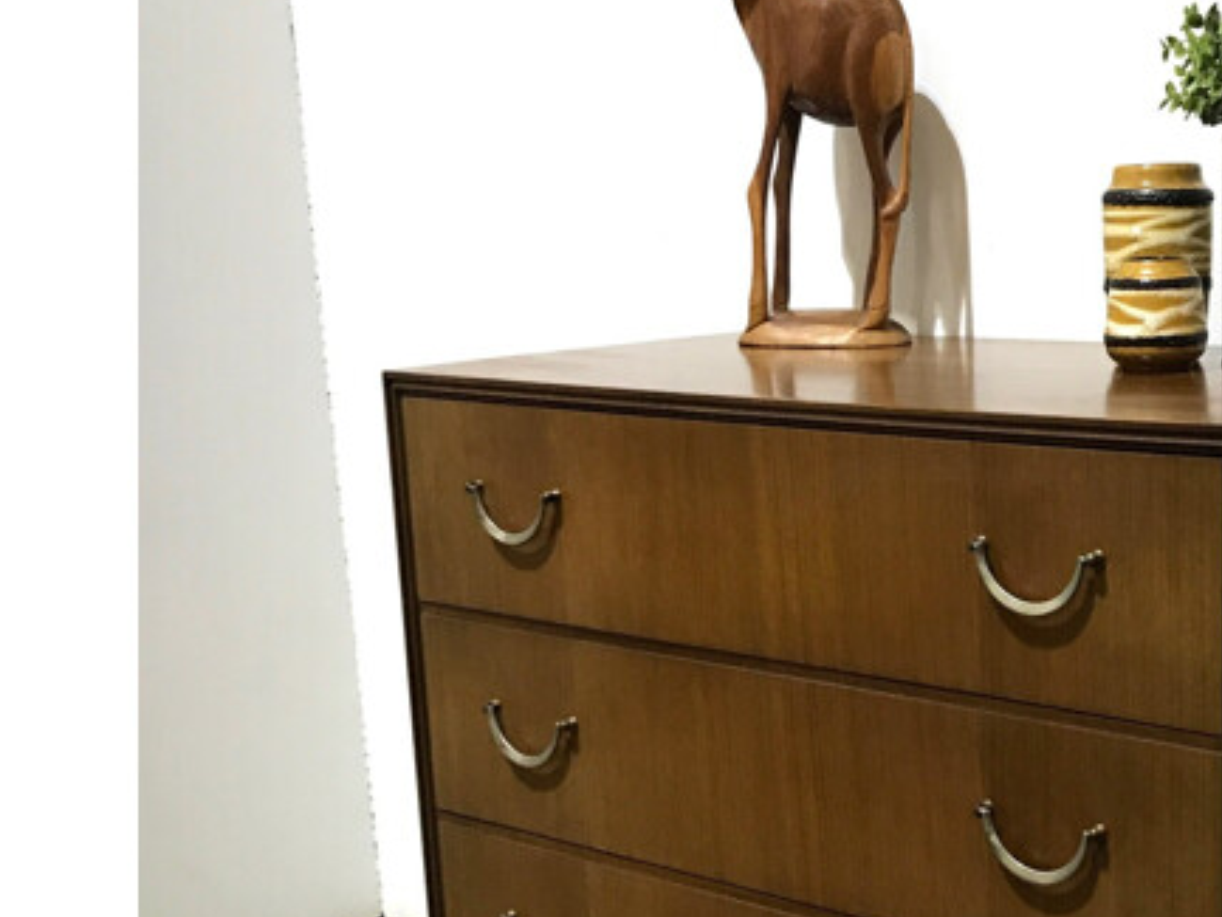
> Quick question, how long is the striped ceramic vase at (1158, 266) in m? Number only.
0.16
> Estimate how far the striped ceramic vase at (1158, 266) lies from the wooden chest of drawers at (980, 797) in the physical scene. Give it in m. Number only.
0.43
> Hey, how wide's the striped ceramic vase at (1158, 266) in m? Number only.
0.08
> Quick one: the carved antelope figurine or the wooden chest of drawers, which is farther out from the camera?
carved antelope figurine
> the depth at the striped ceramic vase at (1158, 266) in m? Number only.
2.09
